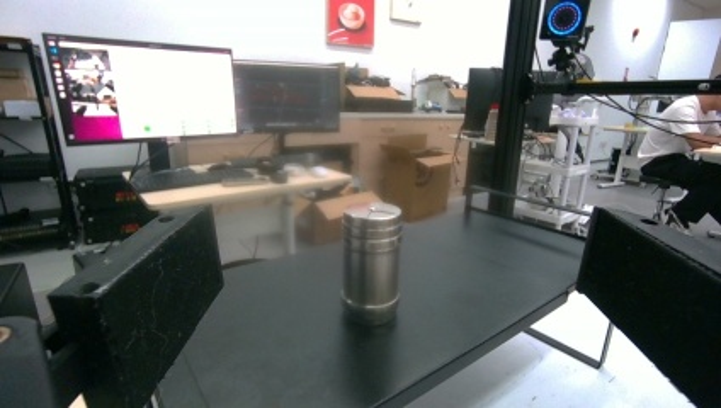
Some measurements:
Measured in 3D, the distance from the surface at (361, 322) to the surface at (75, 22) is 2.94 metres.
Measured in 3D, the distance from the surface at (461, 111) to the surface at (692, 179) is 1.90 metres.
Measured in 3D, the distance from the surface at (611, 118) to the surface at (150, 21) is 4.65 metres.
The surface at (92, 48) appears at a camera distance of 1.25 metres.
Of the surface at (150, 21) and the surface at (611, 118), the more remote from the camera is the surface at (611, 118).
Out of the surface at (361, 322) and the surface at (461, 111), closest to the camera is the surface at (361, 322).
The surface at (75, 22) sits 2.27 metres from the camera.
